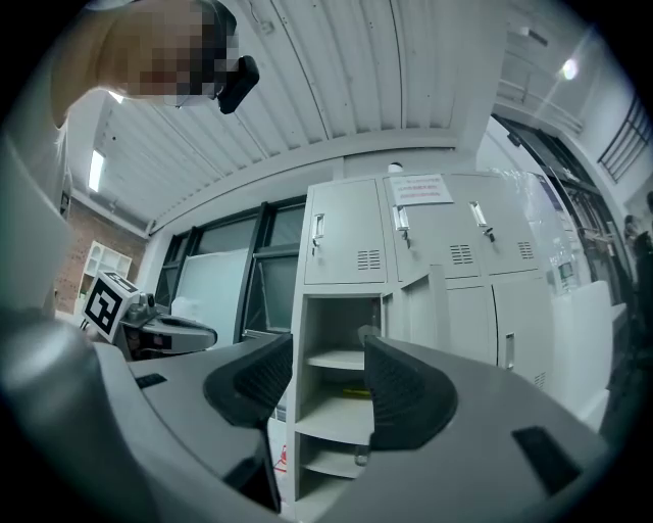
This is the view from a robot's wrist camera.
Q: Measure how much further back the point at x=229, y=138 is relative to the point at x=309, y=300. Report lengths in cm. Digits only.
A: 70.1
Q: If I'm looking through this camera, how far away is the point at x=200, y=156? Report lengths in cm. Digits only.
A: 135.0
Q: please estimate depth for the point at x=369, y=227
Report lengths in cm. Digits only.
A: 49.8
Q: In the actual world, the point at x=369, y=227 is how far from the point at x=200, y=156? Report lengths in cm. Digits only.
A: 220.8
